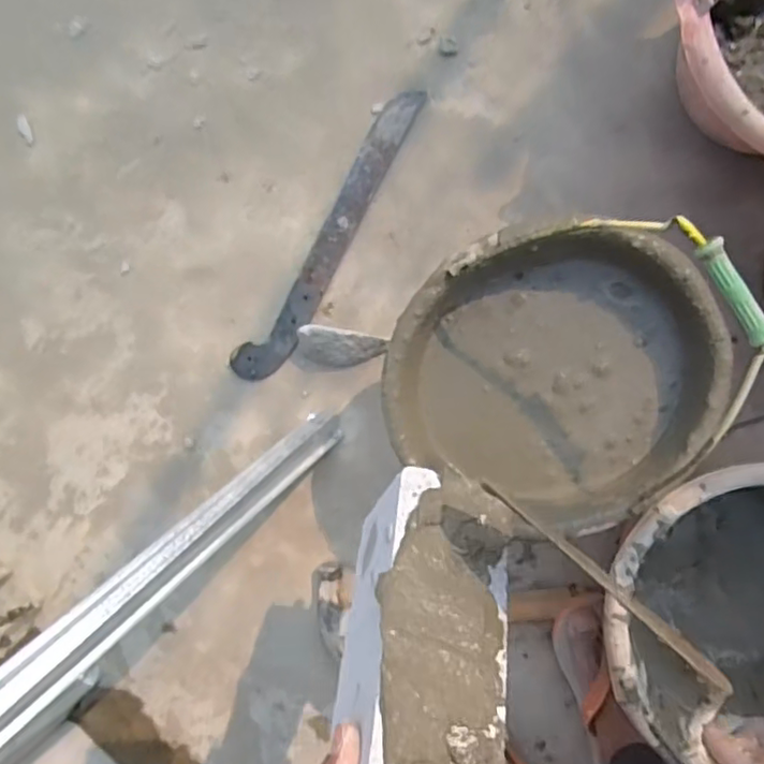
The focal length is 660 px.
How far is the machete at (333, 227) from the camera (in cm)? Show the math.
Edges: (423, 90), (246, 379)
Real span ~ 39.9 cm
Apparent span = sqrt((423 - 246)**2 + (379 - 90)**2) = 339 px
Depth = focal length * real span / apparent span = 660 * 39.9 / 339 = 77.7 cm
